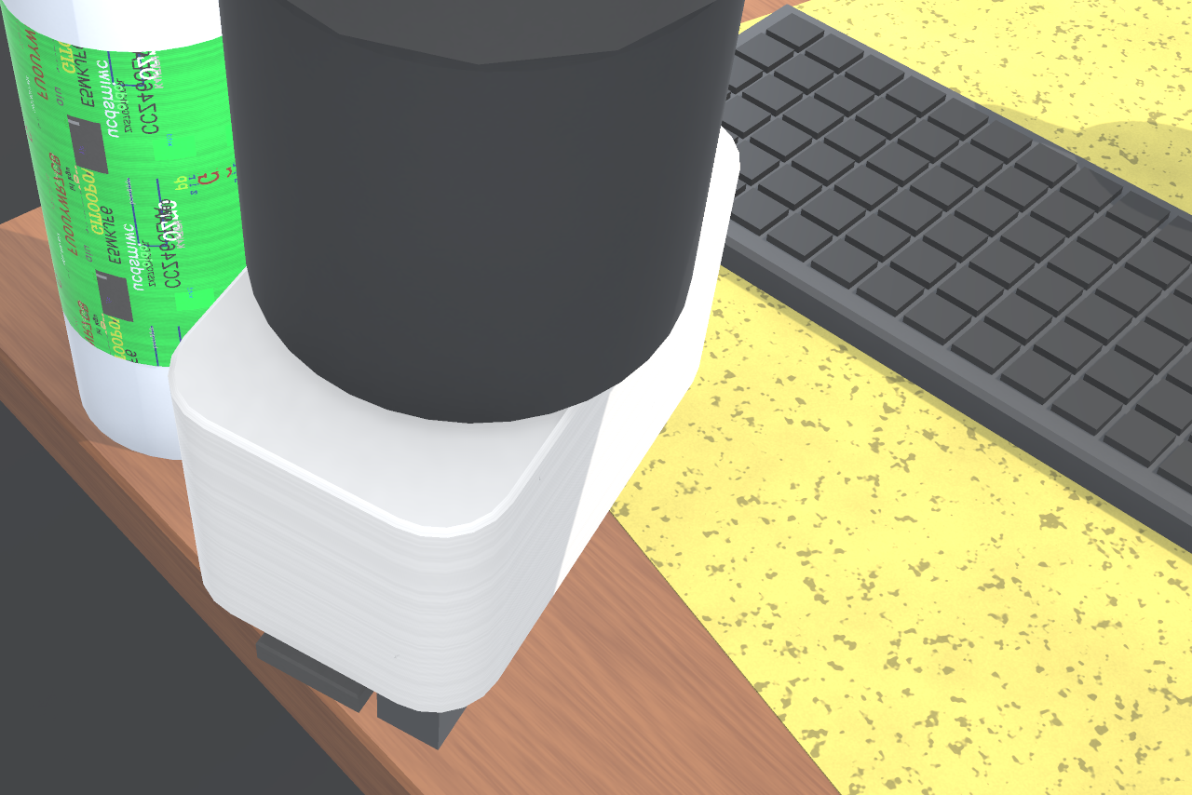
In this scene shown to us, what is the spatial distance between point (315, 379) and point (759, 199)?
386 mm

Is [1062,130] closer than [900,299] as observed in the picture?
No

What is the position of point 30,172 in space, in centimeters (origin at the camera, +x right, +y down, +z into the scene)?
(-22.5, -8.9, 75.2)

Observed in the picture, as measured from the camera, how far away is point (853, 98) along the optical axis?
2.291 feet

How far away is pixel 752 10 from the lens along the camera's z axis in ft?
2.52

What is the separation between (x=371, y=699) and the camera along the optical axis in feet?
1.71

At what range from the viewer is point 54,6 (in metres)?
0.47

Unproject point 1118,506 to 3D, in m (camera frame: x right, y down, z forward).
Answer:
(0.160, 0.034, 0.580)

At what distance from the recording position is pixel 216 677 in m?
1.04

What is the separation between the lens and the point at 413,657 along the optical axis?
0.995 feet

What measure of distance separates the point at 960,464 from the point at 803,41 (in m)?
0.21

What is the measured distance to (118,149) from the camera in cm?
49.4

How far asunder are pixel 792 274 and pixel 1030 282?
0.259 feet

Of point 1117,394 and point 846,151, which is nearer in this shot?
point 1117,394

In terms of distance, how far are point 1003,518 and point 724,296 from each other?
0.413ft

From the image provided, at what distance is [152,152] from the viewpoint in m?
0.49

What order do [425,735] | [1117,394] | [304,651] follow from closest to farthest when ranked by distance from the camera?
[304,651], [425,735], [1117,394]

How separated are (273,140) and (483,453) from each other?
2.33 inches

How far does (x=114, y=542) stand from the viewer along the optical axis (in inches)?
36.11

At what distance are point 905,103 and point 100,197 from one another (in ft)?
1.04

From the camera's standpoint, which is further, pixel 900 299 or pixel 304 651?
pixel 900 299

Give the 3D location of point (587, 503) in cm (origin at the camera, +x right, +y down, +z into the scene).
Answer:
(-0.2, 1.8, 32.5)

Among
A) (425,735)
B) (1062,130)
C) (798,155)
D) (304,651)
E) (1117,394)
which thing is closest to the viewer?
(304,651)
